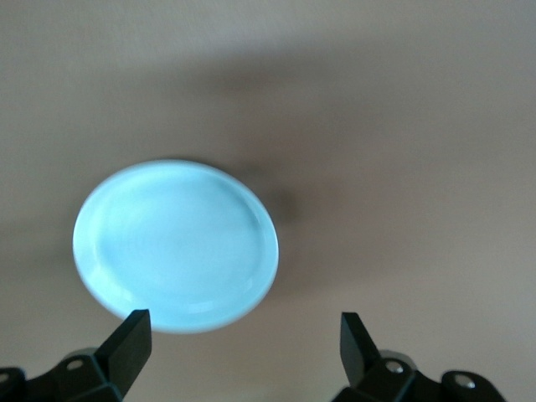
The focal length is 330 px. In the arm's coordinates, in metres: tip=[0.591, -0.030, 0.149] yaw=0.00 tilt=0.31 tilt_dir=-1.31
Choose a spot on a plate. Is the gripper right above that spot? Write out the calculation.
Plate: at (176, 240)
Spot straight below the gripper: (242, 203)
Error right in the picture ≈ -0.065 m
Error up in the picture ≈ -0.037 m
Picture right, in the arm's axes = (cos(yaw), sin(yaw)) = (cos(0.00), sin(0.00)) = (1.000, 0.000)
Picture up, in the arm's axes = (-sin(yaw), cos(yaw)) = (0.000, 1.000)
Move = error right * picture right + error up * picture up = -0.065 * (1.000, 0.000) + (-0.037) * (0.000, 1.000) = (-0.065, -0.037) m
New position = tip + move = (0.591, -0.030) + (-0.065, -0.037) = (0.526, -0.067) m
Distance to move = sqrt((-0.065)^2 + (-0.037)^2) = 0.075 m
Lined up (within 0.02 m)? 0.075 >= 0.02, so no
